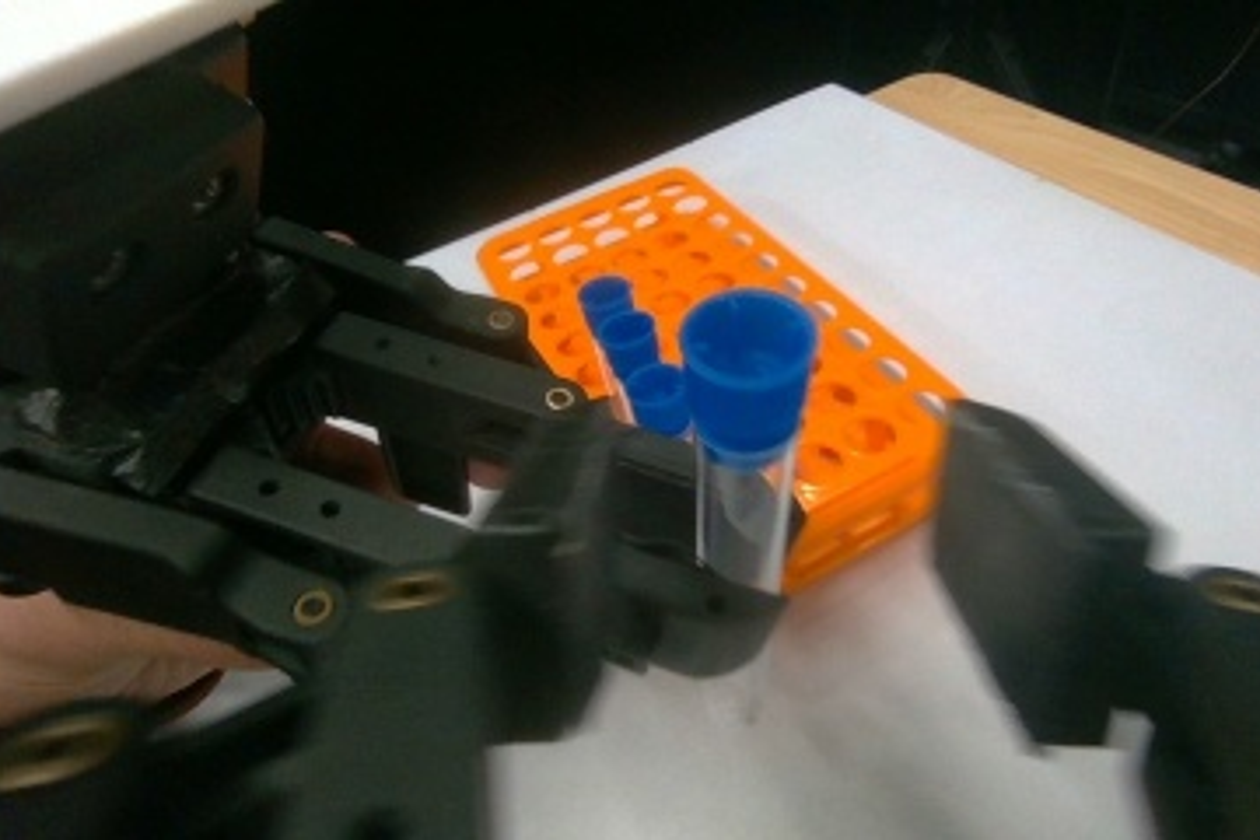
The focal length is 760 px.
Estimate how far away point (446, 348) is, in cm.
14.0
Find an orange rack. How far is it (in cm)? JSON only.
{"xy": [659, 232], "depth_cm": 37.5}
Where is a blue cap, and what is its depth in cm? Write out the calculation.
Location: (747, 330)
Opposite edges: (747, 288), (747, 463)
Size in pixels = 463 - 288 = 175 px
Actual size ≈ 2.2 cm
Depth = focal length × actual size / size in pixels = 760 × 2.2 / 175 = 9.6 cm
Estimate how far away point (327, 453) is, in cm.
16.3
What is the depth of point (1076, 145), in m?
0.494
